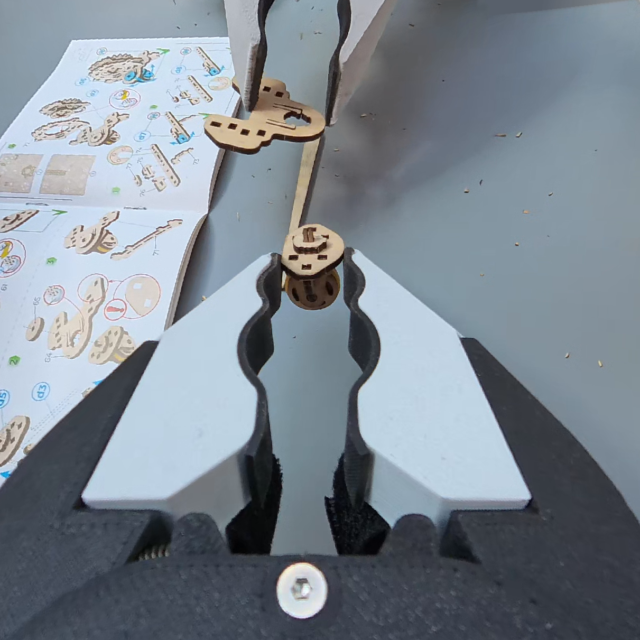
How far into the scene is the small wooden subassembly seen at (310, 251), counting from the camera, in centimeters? 14.7 cm
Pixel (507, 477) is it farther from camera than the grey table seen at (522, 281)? no
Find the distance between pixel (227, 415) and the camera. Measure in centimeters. 7.8 cm
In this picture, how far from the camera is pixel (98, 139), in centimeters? 24.5 cm
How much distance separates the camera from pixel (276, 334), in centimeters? 19.2 cm
